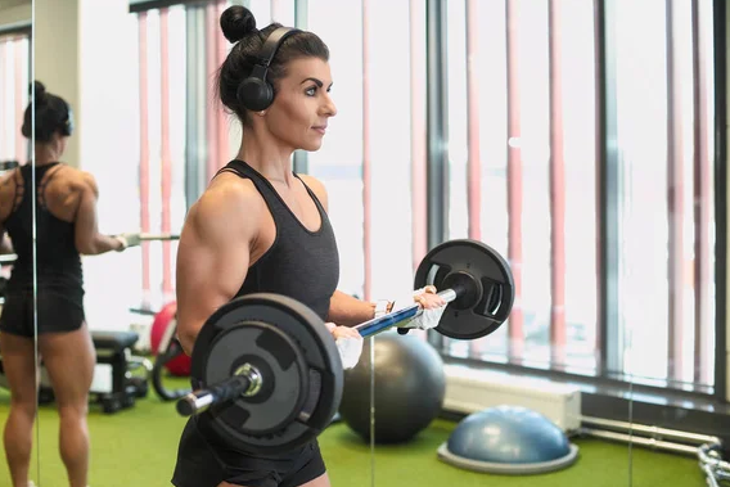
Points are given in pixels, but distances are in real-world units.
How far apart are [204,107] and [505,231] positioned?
2.00m

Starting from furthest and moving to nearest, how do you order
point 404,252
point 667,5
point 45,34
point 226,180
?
point 404,252 > point 667,5 > point 45,34 > point 226,180

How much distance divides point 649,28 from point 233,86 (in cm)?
228

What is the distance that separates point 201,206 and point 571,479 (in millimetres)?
2436

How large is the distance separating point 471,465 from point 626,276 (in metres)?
0.98

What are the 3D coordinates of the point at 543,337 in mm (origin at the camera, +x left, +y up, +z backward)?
(-825, -435, -4522)

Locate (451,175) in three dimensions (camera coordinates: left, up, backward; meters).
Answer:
(-0.41, 0.32, -4.57)

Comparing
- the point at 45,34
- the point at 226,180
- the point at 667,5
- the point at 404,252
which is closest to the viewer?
the point at 226,180

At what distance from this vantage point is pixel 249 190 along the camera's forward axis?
167cm

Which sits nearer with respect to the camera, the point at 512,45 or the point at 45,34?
the point at 45,34

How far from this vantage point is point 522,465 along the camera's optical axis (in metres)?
3.74

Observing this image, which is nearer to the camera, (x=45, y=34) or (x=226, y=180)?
(x=226, y=180)

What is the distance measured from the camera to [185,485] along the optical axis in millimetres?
1693

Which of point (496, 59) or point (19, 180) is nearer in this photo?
point (19, 180)

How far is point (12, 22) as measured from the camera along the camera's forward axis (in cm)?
259

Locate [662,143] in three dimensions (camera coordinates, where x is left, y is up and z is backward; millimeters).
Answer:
(-1193, 402, -3910)

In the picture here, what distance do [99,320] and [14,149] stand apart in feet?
1.75

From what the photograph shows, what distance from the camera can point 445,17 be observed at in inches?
160

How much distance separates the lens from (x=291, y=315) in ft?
4.45

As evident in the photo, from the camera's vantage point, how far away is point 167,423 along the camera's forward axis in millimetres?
2971

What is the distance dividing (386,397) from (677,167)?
60.8 inches

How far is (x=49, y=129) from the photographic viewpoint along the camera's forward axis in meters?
2.63

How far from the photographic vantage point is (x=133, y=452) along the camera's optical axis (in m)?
2.88
